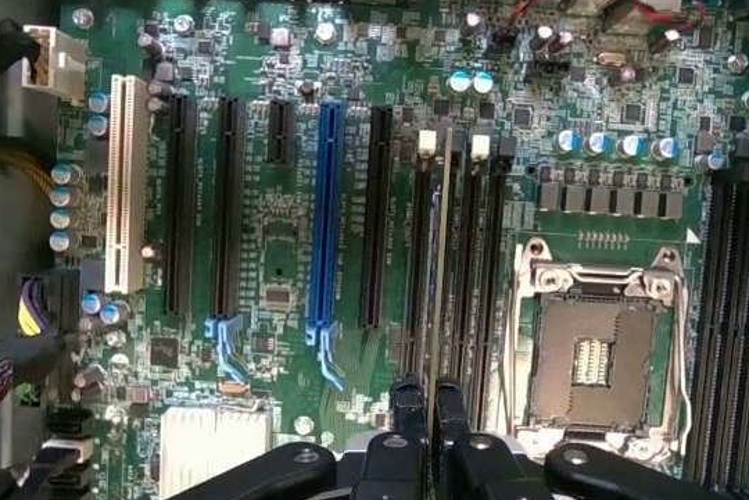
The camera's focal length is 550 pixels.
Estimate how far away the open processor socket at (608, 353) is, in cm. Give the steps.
Real size: about 7.7 cm
Edges: (506, 347), (684, 358)
Apparent size = sqrt((684 - 506)^2 + (358 - 347)^2) = 178 px
Distance = focal length * real size / apparent size = 550 * 7.7 / 178 = 23.8 cm
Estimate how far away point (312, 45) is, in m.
0.227
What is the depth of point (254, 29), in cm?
22.6
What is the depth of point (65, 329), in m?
0.224
